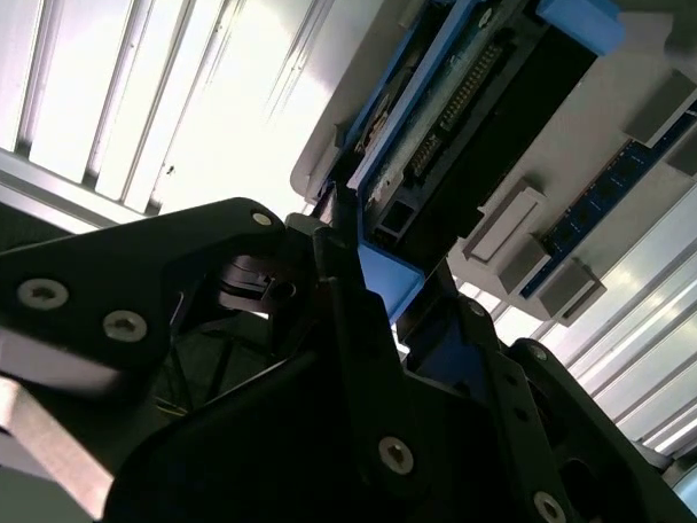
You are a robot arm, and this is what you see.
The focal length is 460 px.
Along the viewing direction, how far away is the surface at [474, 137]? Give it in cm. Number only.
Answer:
10.5
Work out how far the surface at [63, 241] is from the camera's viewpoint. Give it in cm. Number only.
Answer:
7.4
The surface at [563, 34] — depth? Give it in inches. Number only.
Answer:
3.6
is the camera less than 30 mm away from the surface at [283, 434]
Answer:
Nope.
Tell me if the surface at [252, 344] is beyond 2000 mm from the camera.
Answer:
Nope.
